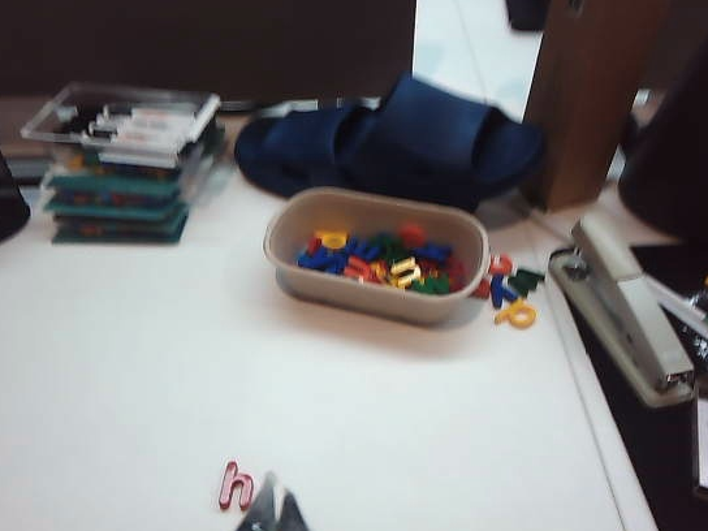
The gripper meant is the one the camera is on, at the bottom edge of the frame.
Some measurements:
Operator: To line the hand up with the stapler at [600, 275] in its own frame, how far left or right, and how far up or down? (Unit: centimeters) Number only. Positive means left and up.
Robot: -21.8, -16.7
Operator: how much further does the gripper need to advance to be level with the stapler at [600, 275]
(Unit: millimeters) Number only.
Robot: 349
